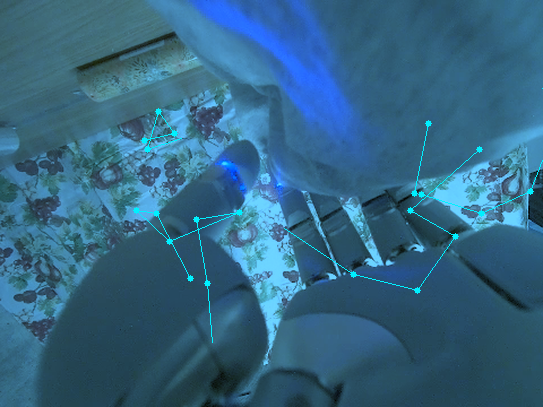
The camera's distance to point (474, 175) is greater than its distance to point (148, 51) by 26.1 cm.
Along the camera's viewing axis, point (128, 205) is 80.8 cm out.
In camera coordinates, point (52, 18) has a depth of 26.1 cm.
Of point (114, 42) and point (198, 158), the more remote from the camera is point (198, 158).
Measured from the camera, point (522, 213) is 58.5 cm away.
